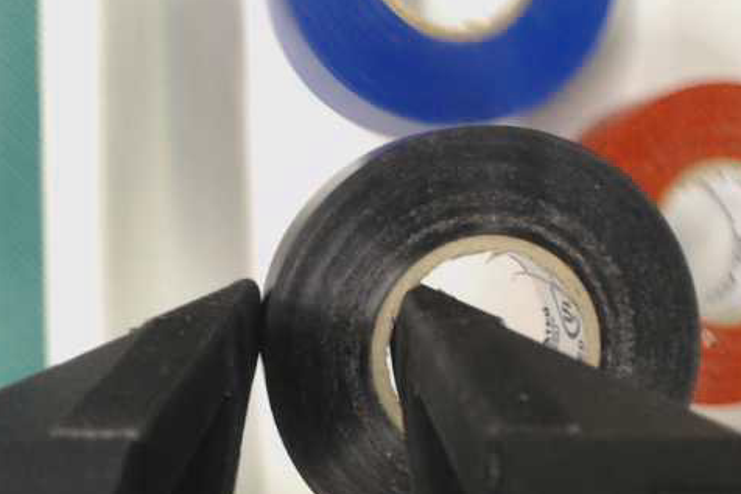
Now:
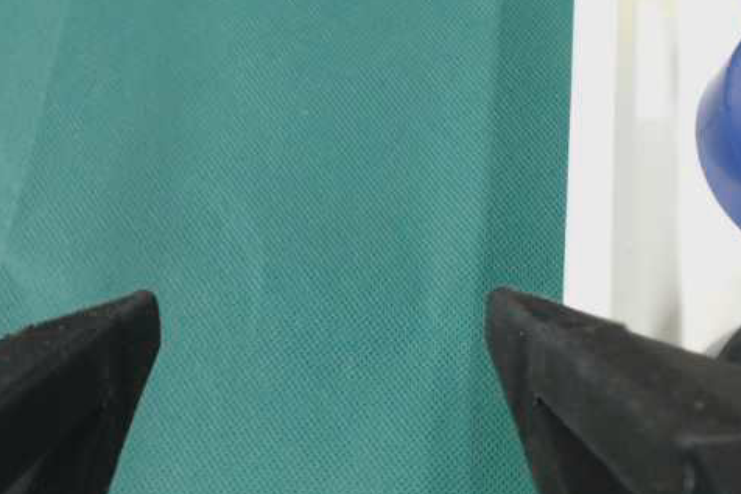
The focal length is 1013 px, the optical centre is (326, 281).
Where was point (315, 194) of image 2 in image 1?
out of view
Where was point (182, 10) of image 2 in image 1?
out of view
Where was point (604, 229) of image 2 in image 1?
[94, 189]
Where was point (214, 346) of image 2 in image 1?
out of view
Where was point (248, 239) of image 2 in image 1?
out of view
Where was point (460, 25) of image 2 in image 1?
out of view
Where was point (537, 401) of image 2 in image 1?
on the gripper
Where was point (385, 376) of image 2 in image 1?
out of view
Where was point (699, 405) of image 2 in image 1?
on the gripper
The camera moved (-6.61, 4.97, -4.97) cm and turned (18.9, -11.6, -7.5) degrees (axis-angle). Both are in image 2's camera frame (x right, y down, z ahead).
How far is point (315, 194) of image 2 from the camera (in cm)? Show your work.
Match in image 1: out of view, so can't triangulate
Estimated depth ≈ 26.8 cm
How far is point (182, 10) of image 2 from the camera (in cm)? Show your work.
Match in image 1: out of view, so can't triangulate
Estimated depth ≈ 28.4 cm
